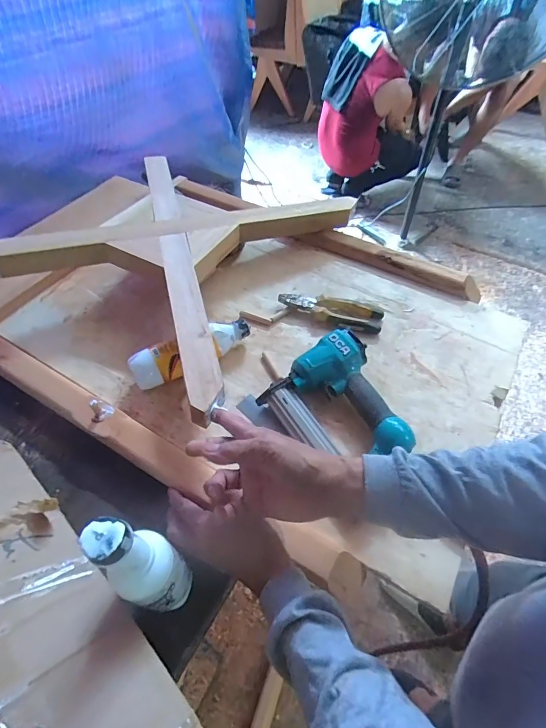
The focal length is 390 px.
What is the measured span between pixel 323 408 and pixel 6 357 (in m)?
0.489

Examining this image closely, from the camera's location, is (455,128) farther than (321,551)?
Yes

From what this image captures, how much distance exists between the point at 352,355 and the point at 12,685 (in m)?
0.471

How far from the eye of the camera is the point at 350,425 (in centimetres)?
53.6

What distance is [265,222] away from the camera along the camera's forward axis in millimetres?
700

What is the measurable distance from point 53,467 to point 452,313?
2.180ft

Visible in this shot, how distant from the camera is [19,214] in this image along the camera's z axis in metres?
0.972

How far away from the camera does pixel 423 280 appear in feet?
2.301

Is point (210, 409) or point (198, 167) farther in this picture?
point (198, 167)

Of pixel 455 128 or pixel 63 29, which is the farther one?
pixel 455 128

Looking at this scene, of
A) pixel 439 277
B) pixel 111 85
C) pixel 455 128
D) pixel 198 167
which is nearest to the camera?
pixel 439 277

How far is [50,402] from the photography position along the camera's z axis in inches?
21.85

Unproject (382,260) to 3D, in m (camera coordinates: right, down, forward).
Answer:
(0.203, -0.191, 0.715)

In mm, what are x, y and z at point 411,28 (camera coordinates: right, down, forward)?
(493, -1198, 1379)

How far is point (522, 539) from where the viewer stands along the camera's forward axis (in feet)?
1.010

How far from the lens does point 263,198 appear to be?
87.23 inches

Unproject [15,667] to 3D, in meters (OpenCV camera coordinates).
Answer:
(-0.200, 0.237, 0.301)

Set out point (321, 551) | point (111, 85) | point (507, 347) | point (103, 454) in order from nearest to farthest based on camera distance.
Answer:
point (321, 551) → point (103, 454) → point (507, 347) → point (111, 85)

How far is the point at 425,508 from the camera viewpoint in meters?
0.328

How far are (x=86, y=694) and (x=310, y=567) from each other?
0.728 ft

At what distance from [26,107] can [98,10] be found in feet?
0.867

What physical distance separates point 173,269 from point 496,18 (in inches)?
81.06

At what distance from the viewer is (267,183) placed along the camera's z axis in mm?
2163
